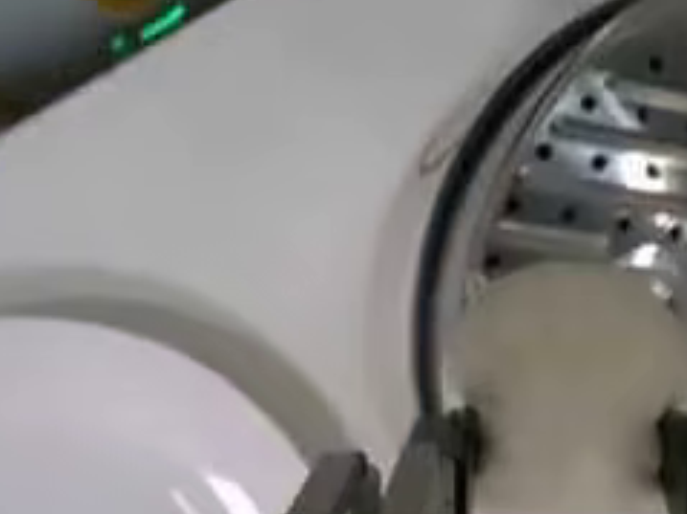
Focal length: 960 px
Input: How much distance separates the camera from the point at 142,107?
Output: 49.9 centimeters
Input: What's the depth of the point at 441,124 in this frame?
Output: 52.6 centimeters
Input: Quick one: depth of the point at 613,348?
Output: 22.8 centimeters
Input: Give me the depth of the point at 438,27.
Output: 52.6 centimeters
